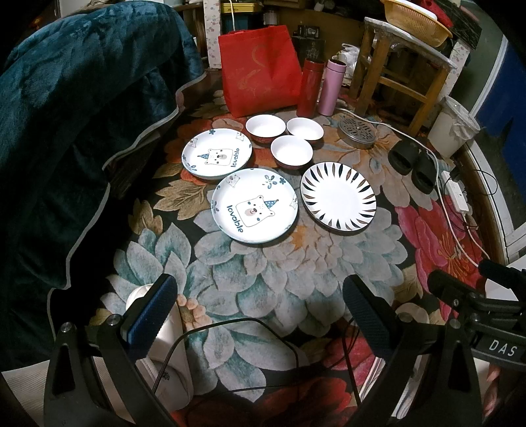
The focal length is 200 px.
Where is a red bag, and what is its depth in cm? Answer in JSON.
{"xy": [262, 71], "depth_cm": 48.0}
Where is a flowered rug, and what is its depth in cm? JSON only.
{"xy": [287, 283], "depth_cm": 38.2}
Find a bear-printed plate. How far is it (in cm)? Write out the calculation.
Location: (254, 203)
Endpoints: (211, 210), (297, 201)
Span in the image = √((297 - 211)² + (210 - 201)²) = 86 px
True span ≈ 18.7 cm
Depth = focal length · true span / span in the image = 200 · 18.7 / 86 = 43.5 cm
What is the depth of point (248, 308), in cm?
35.7
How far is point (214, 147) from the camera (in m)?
0.538
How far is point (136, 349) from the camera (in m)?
0.063
